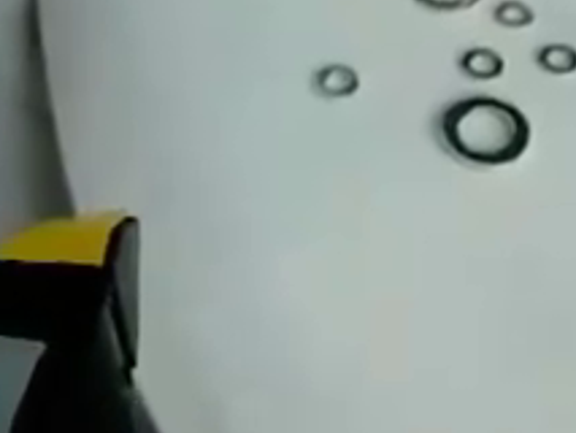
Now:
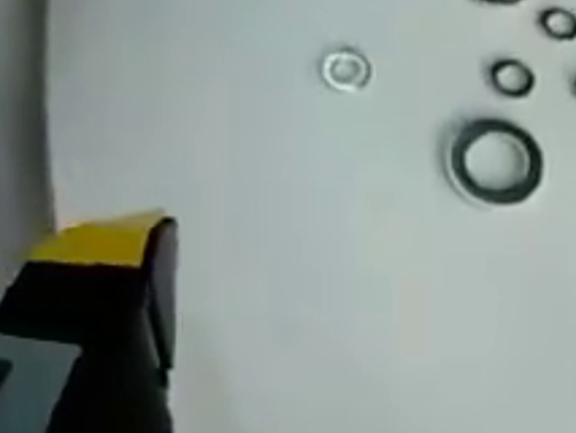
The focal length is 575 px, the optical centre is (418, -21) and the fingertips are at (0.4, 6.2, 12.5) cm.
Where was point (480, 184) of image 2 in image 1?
[474, 150]
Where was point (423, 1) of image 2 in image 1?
[390, 16]
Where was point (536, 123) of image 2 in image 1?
[512, 94]
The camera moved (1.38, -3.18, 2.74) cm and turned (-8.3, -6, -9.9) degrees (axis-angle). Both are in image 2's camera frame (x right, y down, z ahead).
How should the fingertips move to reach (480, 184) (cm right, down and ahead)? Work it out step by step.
Same point in image 1: (474, 150)
Lens distortion: small
Corrected for the turn = (474, 150) rotated by (8.3, 6, 9.9) degrees = (510, 76)
Disparity in y = 76 − 184 = -108 px
Pixels from centre = 76 − (-21) = 97 px
Depth = (focal length × move down − pixels from centre × move ahead) / disparity = (575 × (-3.18) − 97 × 2.74) / (-108) = (-1828.5 − 265.78) / (-108) = -2094.28 / (-108) = 19.4 cm
Right of the camera ≈ 2.2 cm
Down from the camera ≈ 7.3 cm
From the fingertips = (right, down, depth) − fingertips = (2.2, 7.3, 19.4) − (0.4, 6.2, 12.5) = (1.8, 1.1, 6.9) cm
Is that point where the fingertips would close? no
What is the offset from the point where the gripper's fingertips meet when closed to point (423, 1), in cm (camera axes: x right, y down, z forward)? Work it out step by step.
Same point in image 1: (390, 16)
Lens distortion: small
Corrected for the turn = (390, 16) rotated by (8.3, 6, 9.9) degrees = (451, -67)
Disparity in y = -67 − 1 = -68 px
Pixels from centre = -67 − (-21) = -46 px
Depth = (focal length × move down − pixels from centre × move ahead) / disparity = (575 × (-3.18) − (-46) × 2.74) / (-68) = (-1828.5 − (-126.04)) / (-68) = -1702.46 / (-68) = 25.0 cm
Right of the camera = (x − centre x) × depth / focal length = (423 − 418) × 25.0 / 575 = 0.2 cm
Down from the camera = (y − centre y) × depth / focal length = (1 − (-21)) × 25.0 / 575 = 1.0 cm
From the fingertips = (right, down, depth) − fingertips = (0.2, 1.0, 25.0) − (0.4, 6.2, 12.5) = (-0.2, -5.2, 12.5) cm
Is that point where the fingertips would close? no
